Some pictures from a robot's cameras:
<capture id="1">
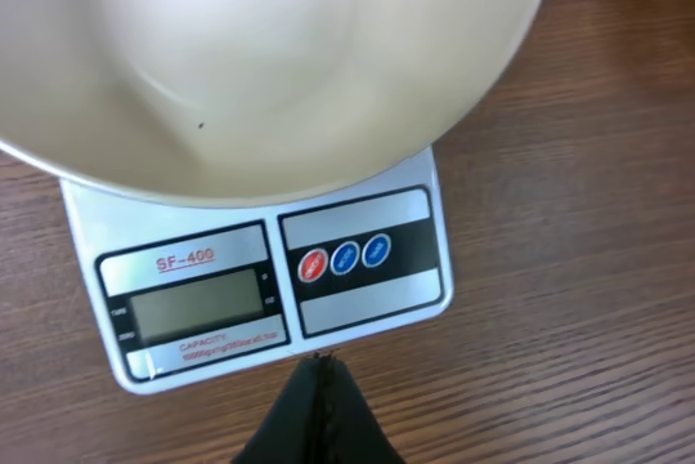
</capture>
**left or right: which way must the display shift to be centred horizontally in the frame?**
right

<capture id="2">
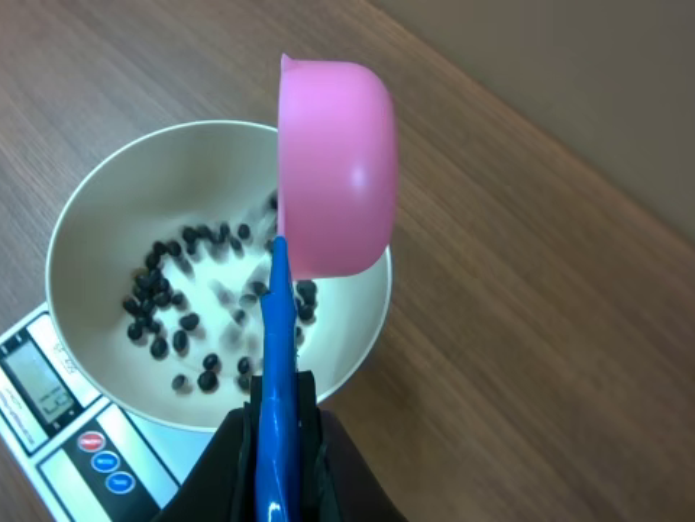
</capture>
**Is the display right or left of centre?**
left

